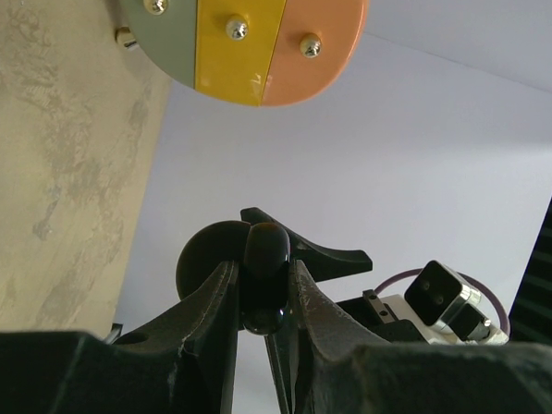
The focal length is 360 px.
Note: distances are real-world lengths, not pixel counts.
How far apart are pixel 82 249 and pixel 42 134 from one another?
198 mm

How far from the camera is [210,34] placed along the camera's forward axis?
0.360 metres

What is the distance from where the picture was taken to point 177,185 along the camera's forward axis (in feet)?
2.423

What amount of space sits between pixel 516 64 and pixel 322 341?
35.50 inches

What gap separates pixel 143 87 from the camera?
541 mm

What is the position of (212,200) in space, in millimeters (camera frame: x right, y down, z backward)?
(-132, -14, -751)

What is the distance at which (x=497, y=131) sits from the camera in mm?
830

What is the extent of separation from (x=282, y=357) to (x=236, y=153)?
1.985 ft

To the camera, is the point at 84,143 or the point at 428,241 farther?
the point at 428,241

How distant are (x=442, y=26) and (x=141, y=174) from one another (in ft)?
2.077

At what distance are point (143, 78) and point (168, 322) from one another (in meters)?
0.526

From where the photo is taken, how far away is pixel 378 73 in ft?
2.561

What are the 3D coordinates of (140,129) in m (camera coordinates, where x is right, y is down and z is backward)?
(-0.218, -0.124, -0.578)

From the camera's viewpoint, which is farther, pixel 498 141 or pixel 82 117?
pixel 498 141

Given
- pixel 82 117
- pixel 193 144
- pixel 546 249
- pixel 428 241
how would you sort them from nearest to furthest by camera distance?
pixel 82 117
pixel 193 144
pixel 428 241
pixel 546 249

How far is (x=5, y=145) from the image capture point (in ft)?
0.880

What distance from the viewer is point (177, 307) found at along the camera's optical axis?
94 millimetres

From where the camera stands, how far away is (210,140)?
2.429 ft

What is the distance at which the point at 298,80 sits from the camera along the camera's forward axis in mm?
399

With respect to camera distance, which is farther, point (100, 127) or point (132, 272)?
point (132, 272)

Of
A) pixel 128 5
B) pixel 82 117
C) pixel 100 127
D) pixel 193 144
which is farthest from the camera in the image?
pixel 193 144

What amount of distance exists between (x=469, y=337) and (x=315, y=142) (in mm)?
573

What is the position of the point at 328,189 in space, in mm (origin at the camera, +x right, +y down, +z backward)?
(115, -37, -784)
